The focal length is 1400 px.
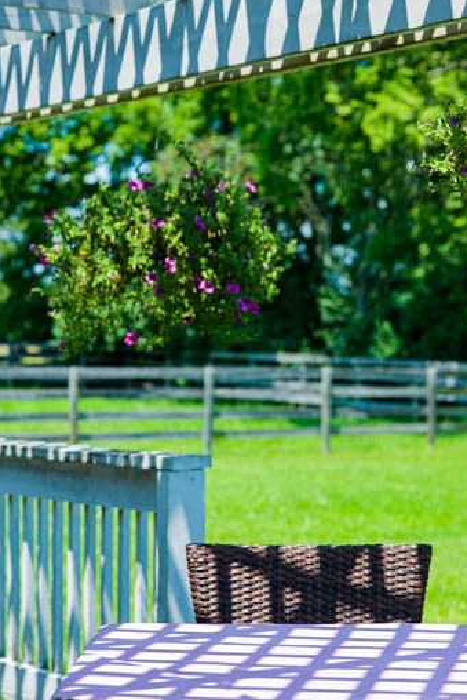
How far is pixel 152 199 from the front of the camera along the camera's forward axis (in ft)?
17.0

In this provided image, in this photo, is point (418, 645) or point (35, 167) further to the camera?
point (35, 167)

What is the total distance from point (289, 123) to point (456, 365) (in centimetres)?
439

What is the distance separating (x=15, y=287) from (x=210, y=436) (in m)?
14.2

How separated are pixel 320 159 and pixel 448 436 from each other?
7486 millimetres

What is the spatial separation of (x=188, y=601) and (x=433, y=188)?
1585 mm

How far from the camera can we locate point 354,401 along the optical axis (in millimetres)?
22900

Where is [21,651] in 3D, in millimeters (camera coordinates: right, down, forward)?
(-857, 1216, 5618)

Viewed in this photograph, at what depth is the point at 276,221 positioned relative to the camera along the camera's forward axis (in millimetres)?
26772

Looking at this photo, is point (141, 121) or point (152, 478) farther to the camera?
point (141, 121)

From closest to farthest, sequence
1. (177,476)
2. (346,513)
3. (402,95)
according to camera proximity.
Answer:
(177,476)
(346,513)
(402,95)

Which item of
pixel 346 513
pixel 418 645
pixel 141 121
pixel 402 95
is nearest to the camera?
pixel 418 645

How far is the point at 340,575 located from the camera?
3.72m

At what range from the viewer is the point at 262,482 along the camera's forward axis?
13116 mm

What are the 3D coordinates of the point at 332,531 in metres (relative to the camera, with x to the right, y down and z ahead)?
(0.74, 1.34, 10.31)

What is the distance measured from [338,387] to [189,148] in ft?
41.6

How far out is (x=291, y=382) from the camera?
20187mm

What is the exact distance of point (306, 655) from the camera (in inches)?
119

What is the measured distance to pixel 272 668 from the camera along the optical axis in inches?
113

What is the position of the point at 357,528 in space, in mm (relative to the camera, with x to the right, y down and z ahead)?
(933, 1343, 10455)

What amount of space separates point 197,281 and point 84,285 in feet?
1.40

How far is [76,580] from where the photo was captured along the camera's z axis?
5184 millimetres

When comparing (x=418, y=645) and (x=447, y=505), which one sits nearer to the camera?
(x=418, y=645)
